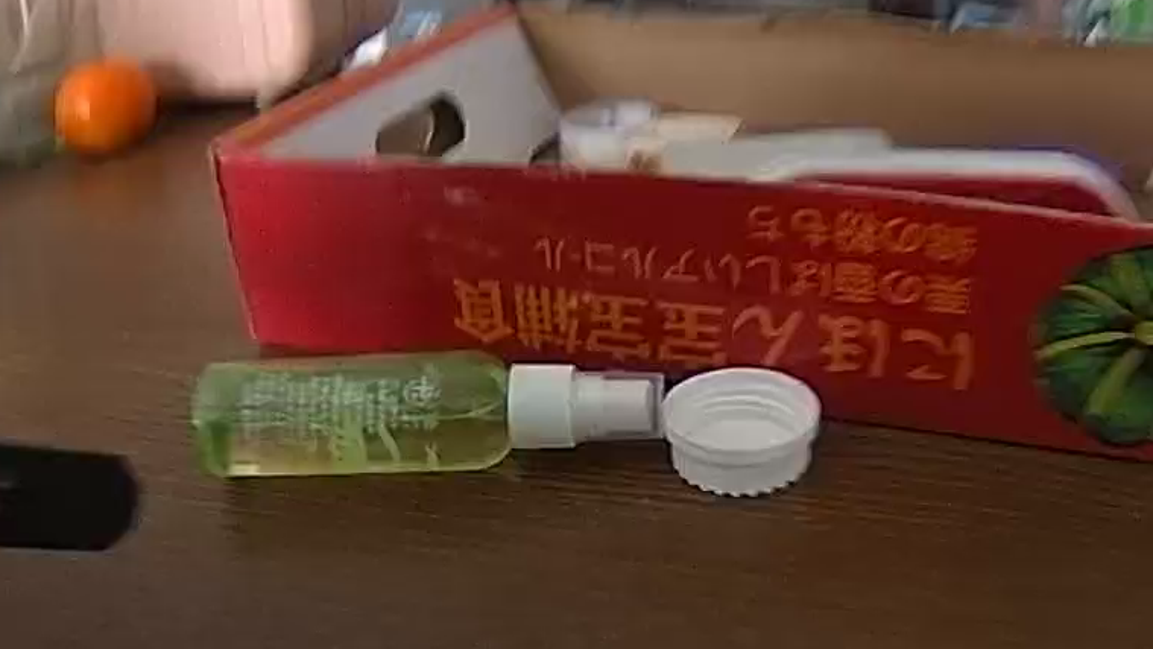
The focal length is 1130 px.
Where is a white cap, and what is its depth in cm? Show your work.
Pixel: (742, 424)
Endpoints: (664, 432), (818, 432)
Span in the image = 818 - 664 = 154 px
Actual span ≈ 3.8 cm
Distance from the camera = focal length × actual span / span in the image = 1130 × 3.8 / 154 = 27.9 cm
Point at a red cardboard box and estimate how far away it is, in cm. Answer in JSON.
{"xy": [388, 213], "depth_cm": 31.7}
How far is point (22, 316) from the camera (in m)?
0.394
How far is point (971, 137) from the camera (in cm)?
47.8
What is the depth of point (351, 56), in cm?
67.2
